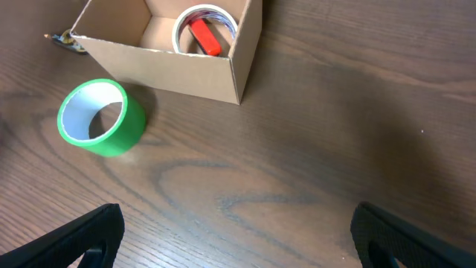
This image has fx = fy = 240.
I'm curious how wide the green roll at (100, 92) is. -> ~3.9in
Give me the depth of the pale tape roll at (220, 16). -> ~13.1in
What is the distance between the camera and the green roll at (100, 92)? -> ~12.5in
